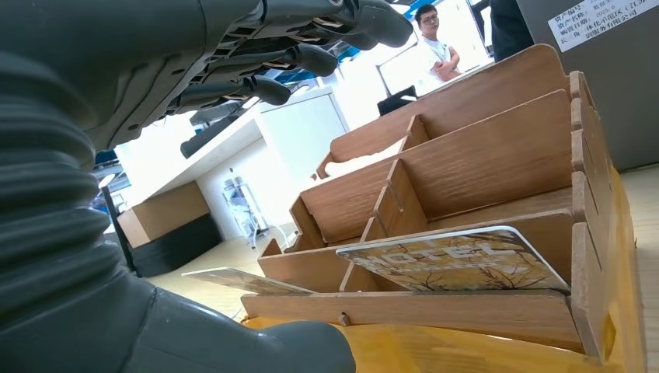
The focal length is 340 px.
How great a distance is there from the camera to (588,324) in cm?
8.6

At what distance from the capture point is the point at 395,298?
0.442ft

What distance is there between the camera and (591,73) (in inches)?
12.44

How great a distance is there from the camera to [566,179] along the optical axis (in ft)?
0.575

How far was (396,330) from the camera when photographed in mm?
142

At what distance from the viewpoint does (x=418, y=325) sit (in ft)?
0.434

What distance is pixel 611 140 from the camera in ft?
1.081

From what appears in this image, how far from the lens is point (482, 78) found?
211 millimetres
